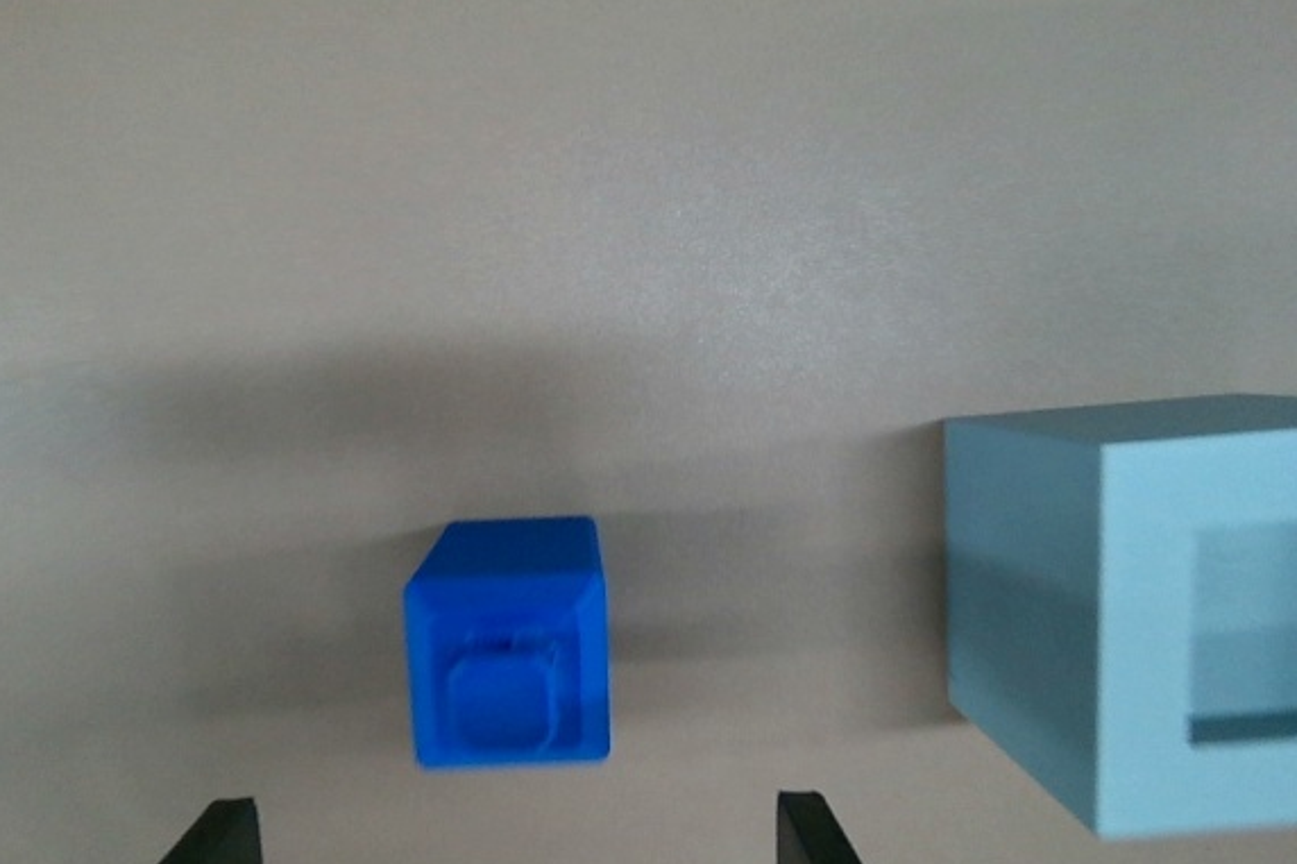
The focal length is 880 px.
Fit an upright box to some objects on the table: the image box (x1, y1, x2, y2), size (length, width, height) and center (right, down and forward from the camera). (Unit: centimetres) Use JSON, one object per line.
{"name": "blue cube", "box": [404, 517, 610, 766], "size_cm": [4.3, 4.2, 7.8], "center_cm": [-3.3, 4.7, 21.7]}

